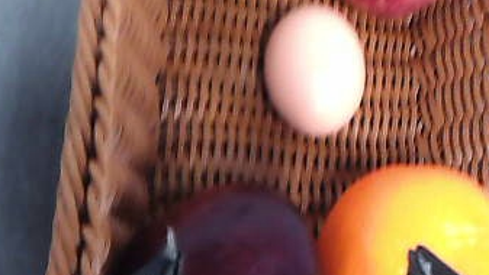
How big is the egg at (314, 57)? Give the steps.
Actual span ≈ 5.7 cm
Edges: (314, 5), (314, 135)
Apparent span = 135 - 5 = 130 px
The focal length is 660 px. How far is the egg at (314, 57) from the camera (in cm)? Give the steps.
Depth = focal length * actual span / apparent span = 660 * 5.7 / 130 = 28.9 cm
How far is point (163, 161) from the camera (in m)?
0.267
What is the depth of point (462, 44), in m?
0.318
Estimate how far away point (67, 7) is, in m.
0.290
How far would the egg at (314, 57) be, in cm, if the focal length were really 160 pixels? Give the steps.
Depth = focal length * actual span / apparent span = 160 * 5.7 / 130 = 7.0 cm
